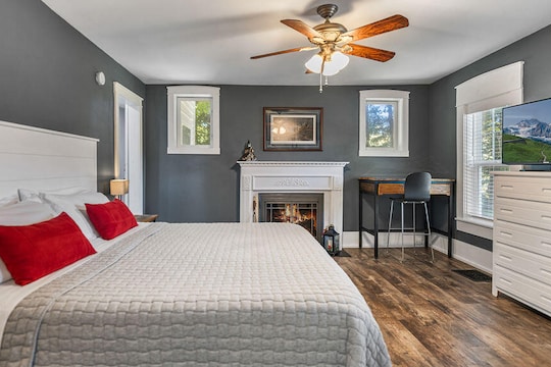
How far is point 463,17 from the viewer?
9.72 ft

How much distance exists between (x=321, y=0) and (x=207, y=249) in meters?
1.97

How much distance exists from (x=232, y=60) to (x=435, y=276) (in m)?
3.30

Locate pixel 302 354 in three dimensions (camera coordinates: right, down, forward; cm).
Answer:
(10, 65, 129)

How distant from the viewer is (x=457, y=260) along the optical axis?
4478 millimetres

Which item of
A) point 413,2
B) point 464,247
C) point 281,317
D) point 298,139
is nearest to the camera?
point 281,317

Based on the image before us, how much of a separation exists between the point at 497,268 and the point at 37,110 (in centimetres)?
406

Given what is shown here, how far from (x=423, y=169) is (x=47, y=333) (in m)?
5.17

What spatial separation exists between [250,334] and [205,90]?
4.34m

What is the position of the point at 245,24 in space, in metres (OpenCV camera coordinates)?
(-0.26, -1.37, 3.01)

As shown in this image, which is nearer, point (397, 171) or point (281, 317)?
point (281, 317)

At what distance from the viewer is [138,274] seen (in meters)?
1.60

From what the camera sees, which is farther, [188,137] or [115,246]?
[188,137]

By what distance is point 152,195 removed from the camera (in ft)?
16.7

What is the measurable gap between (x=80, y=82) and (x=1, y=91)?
108 centimetres

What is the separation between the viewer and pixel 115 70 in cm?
398

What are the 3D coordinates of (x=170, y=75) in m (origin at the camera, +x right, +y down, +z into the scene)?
(-1.41, -1.44, 4.61)

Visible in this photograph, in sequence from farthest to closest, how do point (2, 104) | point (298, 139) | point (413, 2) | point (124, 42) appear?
point (298, 139), point (124, 42), point (413, 2), point (2, 104)

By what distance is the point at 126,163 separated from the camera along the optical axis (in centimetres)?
469

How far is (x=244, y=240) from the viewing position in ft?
8.08

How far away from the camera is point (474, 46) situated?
367 cm

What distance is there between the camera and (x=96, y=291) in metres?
1.37

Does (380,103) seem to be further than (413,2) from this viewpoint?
Yes
